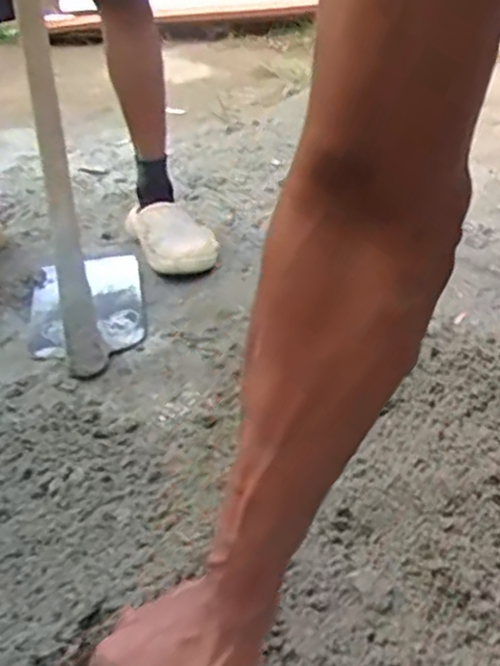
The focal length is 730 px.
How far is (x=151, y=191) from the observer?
1459 mm

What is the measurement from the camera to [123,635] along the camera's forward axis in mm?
491

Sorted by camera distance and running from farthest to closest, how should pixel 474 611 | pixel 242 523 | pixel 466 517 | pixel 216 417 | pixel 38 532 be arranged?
pixel 216 417
pixel 38 532
pixel 466 517
pixel 474 611
pixel 242 523

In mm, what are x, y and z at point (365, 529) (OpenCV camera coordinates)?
(117, 194, 739)

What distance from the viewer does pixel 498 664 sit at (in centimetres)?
61.1

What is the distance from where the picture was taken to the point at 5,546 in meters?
0.800

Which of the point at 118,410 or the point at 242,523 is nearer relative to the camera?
the point at 242,523

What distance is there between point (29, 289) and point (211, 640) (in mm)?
957

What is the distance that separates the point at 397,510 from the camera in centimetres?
73.8

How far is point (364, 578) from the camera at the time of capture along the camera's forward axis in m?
0.704

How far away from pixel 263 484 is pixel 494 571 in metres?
0.382

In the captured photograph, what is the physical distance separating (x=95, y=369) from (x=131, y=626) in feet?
2.112

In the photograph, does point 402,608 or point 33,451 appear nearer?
point 402,608

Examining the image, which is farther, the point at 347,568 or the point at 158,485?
the point at 158,485

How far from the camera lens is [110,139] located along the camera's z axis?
2472mm

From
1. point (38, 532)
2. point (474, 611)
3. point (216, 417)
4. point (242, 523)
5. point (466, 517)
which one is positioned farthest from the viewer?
point (216, 417)

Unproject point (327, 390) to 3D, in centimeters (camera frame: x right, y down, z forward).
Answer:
(4.1, 2.9, 37.8)

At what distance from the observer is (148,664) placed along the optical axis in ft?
1.522

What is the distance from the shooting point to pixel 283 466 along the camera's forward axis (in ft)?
1.322

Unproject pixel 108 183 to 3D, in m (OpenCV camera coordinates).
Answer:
(-0.382, -0.411, 2.000)

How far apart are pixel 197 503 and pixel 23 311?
2.006ft

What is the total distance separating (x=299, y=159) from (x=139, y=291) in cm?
95.0

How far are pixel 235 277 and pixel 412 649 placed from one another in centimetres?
75.3
